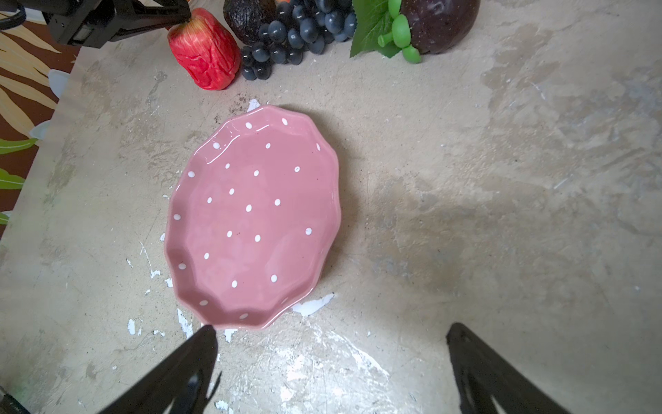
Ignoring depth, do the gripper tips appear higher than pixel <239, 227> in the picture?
no

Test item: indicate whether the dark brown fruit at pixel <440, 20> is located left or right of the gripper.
right

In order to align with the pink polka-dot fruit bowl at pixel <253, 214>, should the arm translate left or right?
left

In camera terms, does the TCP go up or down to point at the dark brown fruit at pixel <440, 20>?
up

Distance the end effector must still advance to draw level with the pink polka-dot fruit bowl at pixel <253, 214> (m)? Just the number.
0.136

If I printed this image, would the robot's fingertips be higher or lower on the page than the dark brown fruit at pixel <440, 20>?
lower

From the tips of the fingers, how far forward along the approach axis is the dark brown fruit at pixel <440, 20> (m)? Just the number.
0.144

